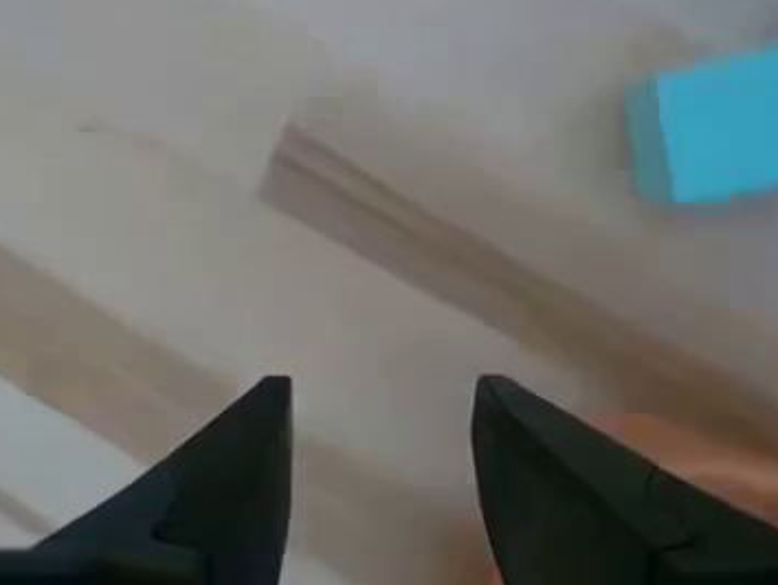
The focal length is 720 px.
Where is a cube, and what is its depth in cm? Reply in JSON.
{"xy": [726, 130], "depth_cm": 14.9}
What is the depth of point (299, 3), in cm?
18.6
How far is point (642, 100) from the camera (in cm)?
16.0
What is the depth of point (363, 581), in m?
0.21
